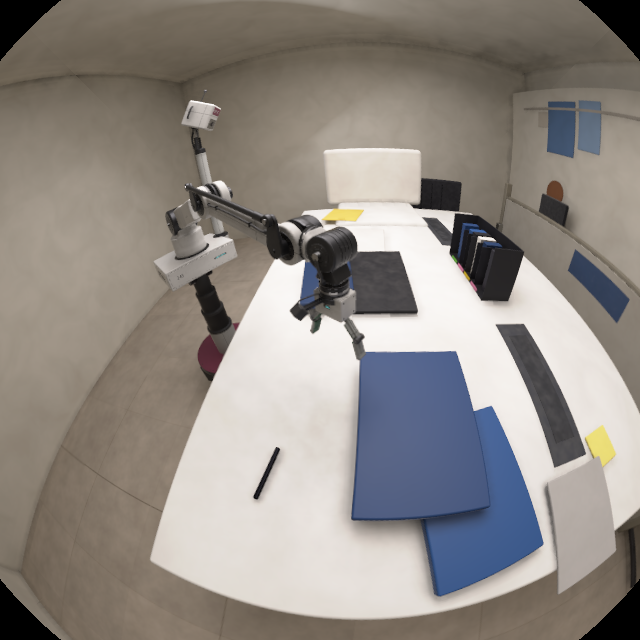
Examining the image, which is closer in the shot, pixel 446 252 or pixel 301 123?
pixel 446 252

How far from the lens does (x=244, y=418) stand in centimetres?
64.8

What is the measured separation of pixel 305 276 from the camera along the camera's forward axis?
1098 millimetres

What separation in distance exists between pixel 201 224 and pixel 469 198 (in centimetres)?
431.7

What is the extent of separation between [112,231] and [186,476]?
8.673ft

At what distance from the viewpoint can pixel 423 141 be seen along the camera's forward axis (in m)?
2.655

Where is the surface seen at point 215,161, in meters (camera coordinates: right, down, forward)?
(-1.643, -2.493, 3.110)

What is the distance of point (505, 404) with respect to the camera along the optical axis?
56.6 cm

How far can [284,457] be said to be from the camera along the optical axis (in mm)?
553

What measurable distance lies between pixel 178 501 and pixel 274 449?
0.310 m

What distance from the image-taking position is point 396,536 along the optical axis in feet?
1.216

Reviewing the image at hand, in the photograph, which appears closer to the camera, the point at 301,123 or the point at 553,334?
the point at 553,334

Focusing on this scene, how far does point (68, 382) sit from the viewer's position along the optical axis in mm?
1348

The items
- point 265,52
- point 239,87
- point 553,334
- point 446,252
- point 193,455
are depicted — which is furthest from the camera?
point 239,87

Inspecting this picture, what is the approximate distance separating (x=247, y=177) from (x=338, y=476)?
3.960 m

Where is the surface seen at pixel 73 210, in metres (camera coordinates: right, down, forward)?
(-2.266, -1.007, 1.304)

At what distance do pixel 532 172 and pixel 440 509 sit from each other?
12.797 ft

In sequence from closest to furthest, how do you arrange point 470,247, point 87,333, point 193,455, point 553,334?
point 193,455, point 553,334, point 470,247, point 87,333

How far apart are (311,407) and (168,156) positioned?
12.242 ft

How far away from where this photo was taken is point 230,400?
699 mm

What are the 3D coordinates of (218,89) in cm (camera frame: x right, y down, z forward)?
(-150.1, -340.8, 231.3)

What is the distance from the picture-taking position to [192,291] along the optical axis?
8.994ft

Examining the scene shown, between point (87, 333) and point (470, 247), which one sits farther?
point (87, 333)
